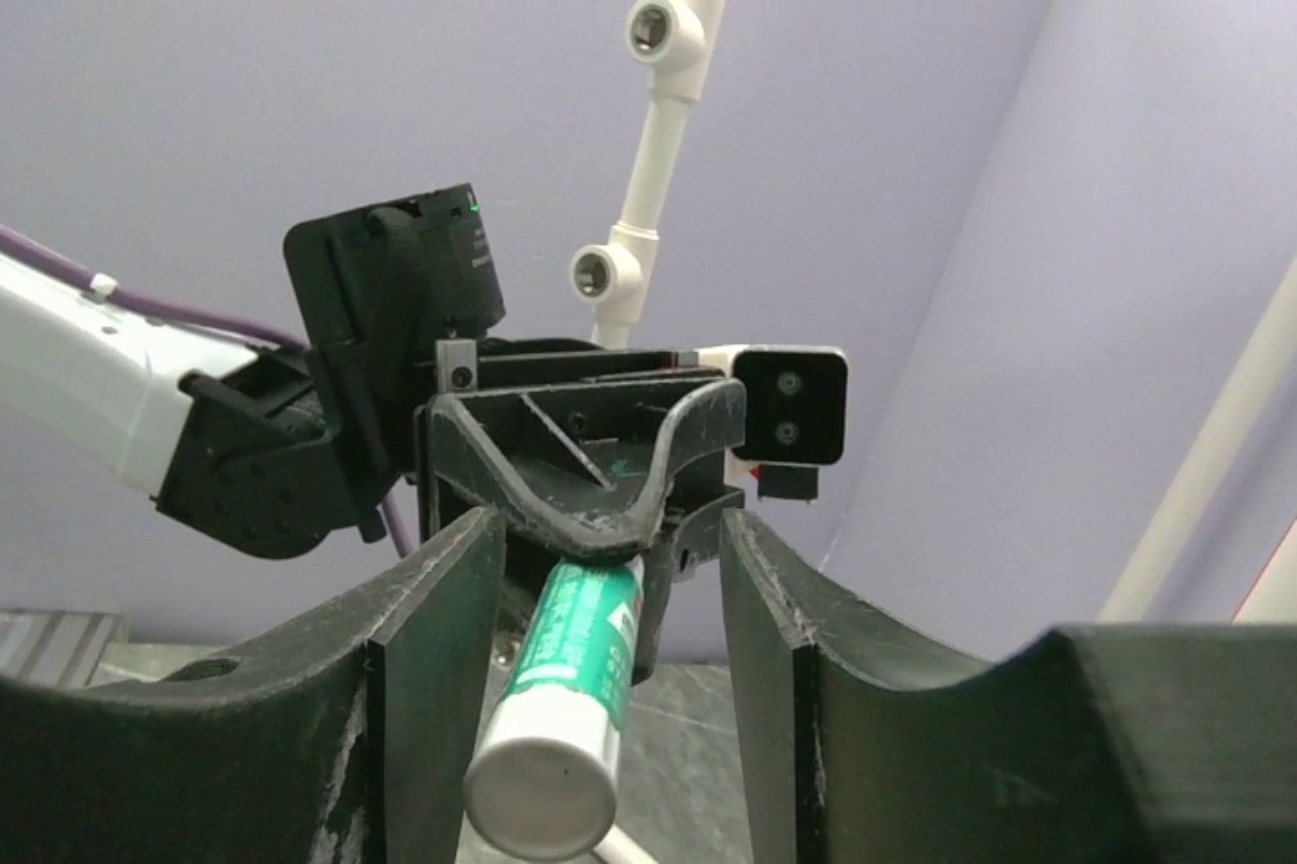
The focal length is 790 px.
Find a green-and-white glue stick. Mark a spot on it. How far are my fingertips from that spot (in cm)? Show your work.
Where the fingertips would meet: pixel (613, 528), depth ~ 14.9 cm
Green-and-white glue stick: pixel (542, 780), depth ~ 10.1 cm
Forward = object depth - fingertip depth = 10.1 - 14.9 = -4.8 cm
Right of the fingertips ~ -0.7 cm
Down from the fingertips ~ 2.7 cm
Straight-line distance = sqrt(forward**2 + right**2 + down**2) = sqrt((-4.8)**2 + (-0.7)**2 + 2.7**2) = 5.6 cm
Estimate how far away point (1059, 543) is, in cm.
64.6
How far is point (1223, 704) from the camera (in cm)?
3.2
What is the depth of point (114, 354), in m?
0.28
